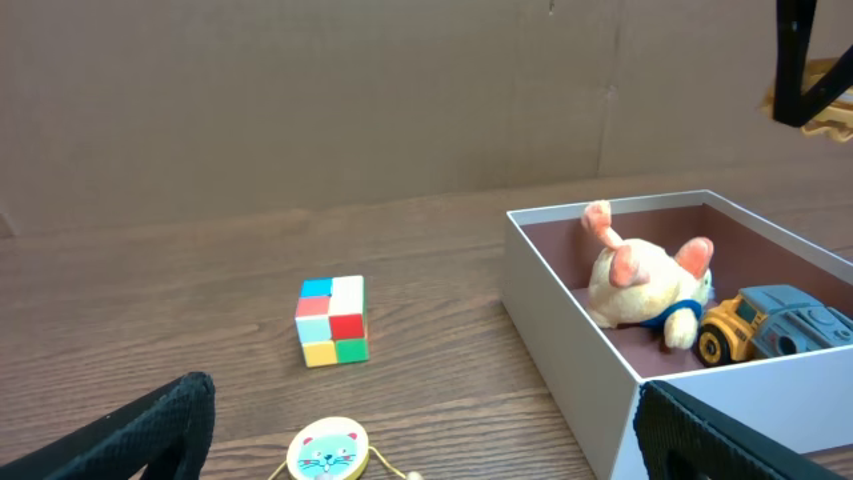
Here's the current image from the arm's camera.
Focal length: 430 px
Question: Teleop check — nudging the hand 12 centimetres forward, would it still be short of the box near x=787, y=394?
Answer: no

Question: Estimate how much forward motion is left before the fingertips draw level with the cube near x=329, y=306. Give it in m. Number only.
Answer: 0.199

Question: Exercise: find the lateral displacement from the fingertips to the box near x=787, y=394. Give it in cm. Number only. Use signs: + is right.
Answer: 18.6

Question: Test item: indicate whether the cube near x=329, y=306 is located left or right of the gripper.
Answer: left

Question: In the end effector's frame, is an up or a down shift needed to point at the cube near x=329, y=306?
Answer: down

